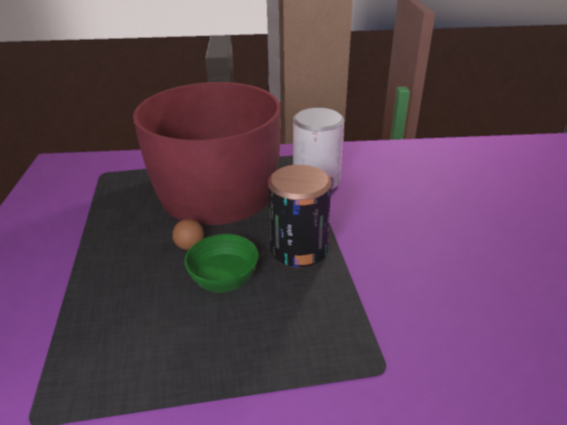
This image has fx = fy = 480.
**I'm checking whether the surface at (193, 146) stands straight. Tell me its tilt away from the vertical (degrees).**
2

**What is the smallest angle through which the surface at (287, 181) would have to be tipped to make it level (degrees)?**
0

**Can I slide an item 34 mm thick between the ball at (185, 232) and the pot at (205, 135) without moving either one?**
No.

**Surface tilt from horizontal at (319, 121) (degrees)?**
0

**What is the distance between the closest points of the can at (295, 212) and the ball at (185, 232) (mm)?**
87

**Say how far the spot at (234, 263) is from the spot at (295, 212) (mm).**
116

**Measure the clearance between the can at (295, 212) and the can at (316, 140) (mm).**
99

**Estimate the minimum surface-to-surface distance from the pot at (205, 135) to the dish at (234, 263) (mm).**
49

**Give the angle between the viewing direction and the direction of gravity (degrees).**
54

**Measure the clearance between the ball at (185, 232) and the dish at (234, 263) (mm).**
8

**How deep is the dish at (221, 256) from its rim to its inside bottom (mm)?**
24

